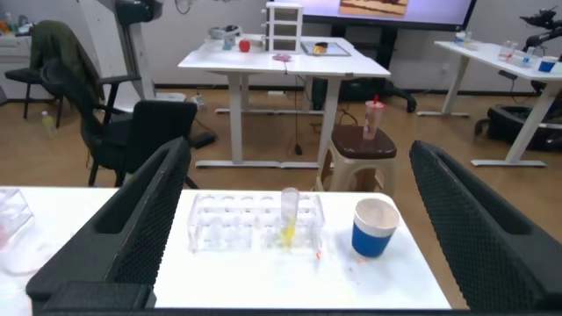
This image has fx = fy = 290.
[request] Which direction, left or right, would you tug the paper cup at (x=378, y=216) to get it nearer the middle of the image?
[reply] left
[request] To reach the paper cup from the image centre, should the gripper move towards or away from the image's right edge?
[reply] towards
